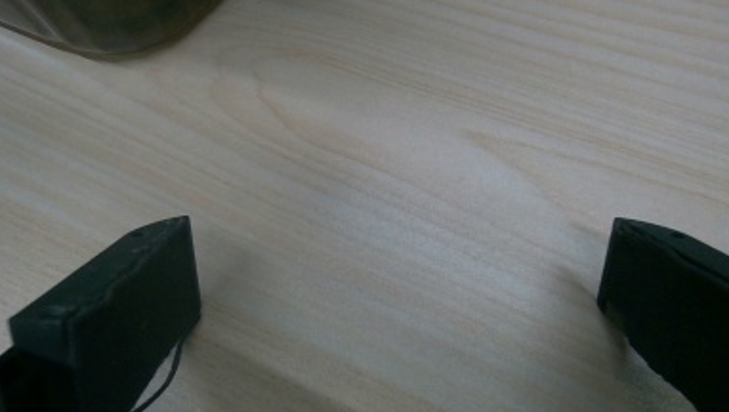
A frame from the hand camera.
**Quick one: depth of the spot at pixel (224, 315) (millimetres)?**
95

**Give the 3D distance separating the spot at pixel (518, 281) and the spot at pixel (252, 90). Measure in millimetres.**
92

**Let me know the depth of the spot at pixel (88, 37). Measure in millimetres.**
121

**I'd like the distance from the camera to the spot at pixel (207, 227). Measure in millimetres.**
105

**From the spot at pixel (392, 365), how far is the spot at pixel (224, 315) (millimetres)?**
40

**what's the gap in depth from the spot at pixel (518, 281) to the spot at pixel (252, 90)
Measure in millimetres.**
26

